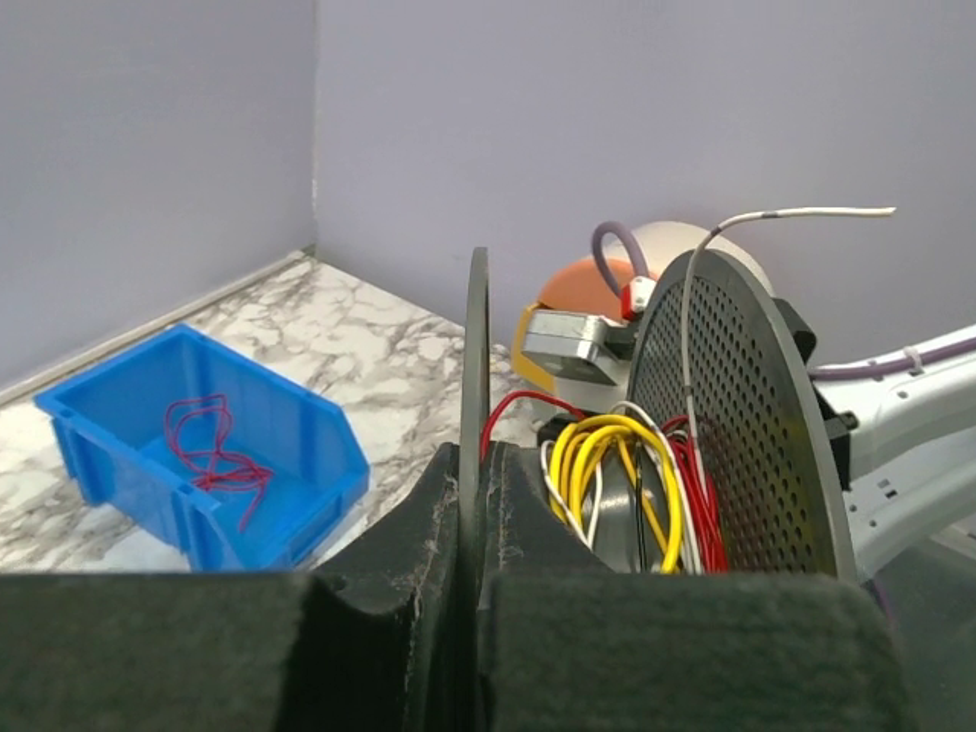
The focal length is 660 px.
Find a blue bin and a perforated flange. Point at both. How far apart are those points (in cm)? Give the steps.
Blue bin: at (105, 407), depth ≈ 60.0 cm
Perforated flange: at (766, 449), depth ≈ 13.9 cm
Difference across the image ≈ 42.7 cm
Depth difference = 60.0 - 13.9 = 46.1 cm
Straight-line distance = sqrt(difference across the image^2 + depth difference^2) = sqrt(42.7^2 + 46.1^2) = 62.8 cm
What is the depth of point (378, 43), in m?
0.849
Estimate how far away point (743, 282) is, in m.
0.156
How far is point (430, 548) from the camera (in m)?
0.086
